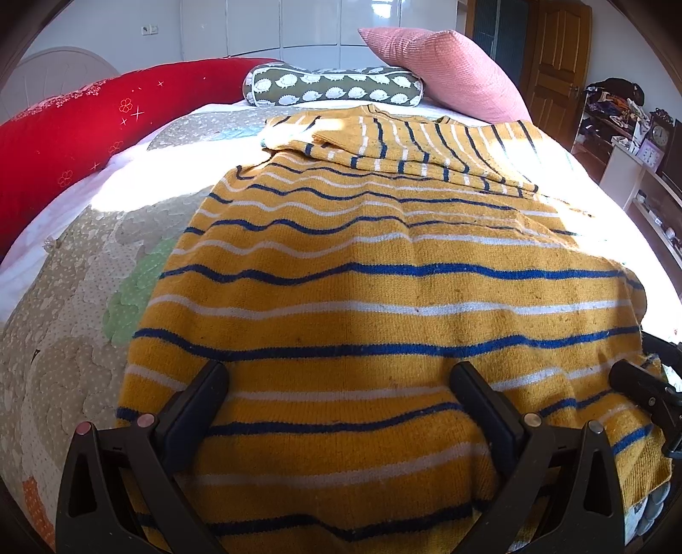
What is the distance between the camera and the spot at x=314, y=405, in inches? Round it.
~3 in

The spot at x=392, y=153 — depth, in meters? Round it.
~0.22 m

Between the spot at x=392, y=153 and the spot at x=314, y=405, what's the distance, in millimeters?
~223 mm

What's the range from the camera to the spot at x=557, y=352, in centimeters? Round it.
~9 cm

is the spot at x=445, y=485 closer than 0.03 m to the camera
no

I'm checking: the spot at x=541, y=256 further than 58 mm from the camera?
yes

